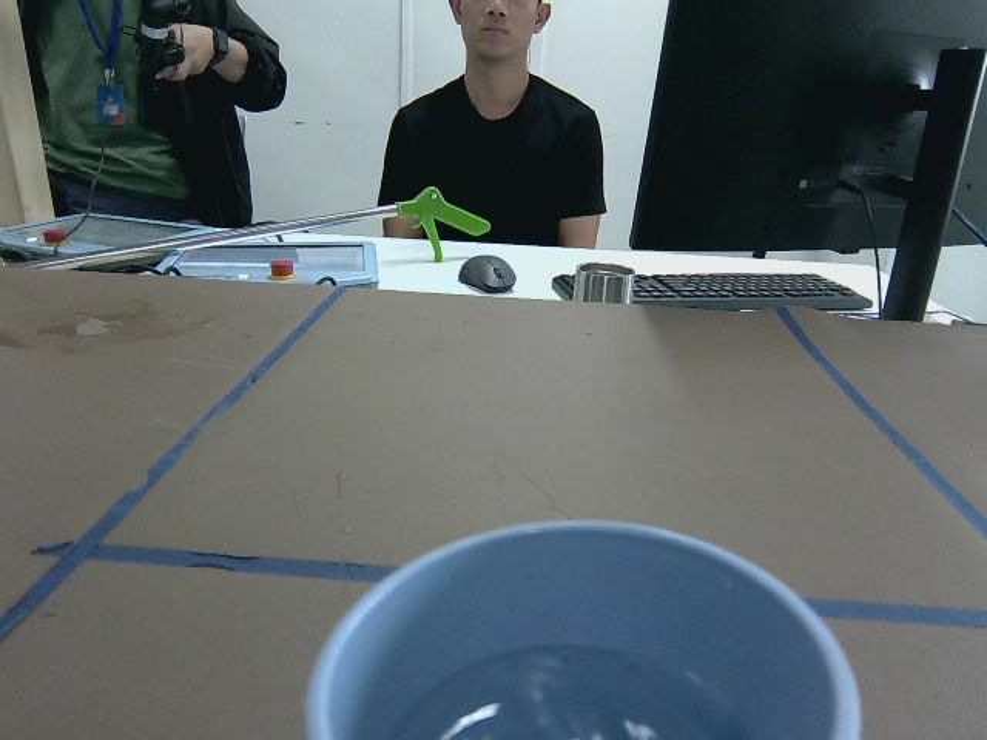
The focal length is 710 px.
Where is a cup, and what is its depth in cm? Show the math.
Position in the image: (602, 284)
Endpoints: (574, 281), (632, 285)
Size in pixels = sqrt((632 - 574)^2 + (285 - 281)^2) = 58 px
True size ≈ 5.6 cm
Distance from the camera = focal length * true size / size in pixels = 710 * 5.6 / 58 = 68.6 cm
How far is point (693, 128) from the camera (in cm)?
66.7
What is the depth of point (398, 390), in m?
0.46
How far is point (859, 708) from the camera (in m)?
0.23
